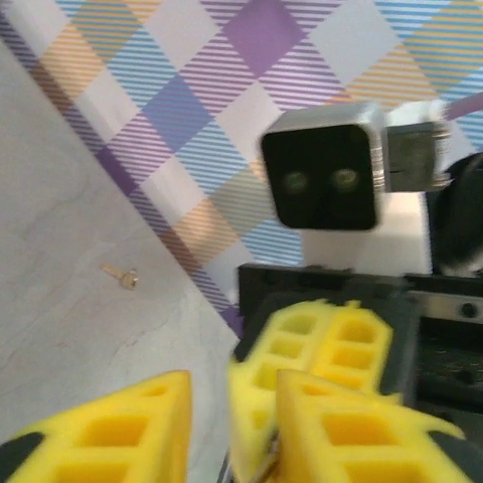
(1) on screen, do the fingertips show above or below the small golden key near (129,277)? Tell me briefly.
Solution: In the picture, the fingertips are below the small golden key near (129,277).
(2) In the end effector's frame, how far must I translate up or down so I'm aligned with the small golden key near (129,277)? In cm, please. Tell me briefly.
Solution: It's 18.9 cm down in the gripper's frame.
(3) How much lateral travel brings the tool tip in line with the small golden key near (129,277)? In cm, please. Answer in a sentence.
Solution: Measured sideways from the fingers, the position of the small golden key near (129,277) is 12.8 cm left.
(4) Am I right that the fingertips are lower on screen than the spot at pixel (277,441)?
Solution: No.
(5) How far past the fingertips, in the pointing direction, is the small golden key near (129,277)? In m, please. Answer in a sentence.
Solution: Counting only the direction the gripper points, the small golden key near (129,277) is ahead of the jaw tips by 0.367 m.
